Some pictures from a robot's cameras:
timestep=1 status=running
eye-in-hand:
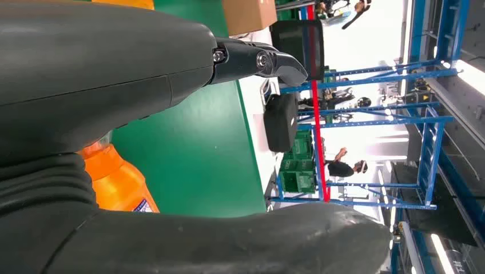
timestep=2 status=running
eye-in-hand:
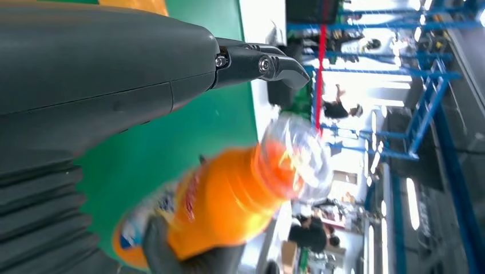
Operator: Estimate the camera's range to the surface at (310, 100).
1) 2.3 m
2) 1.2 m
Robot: 1
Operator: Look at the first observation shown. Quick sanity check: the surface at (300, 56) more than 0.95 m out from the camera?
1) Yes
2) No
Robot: 1
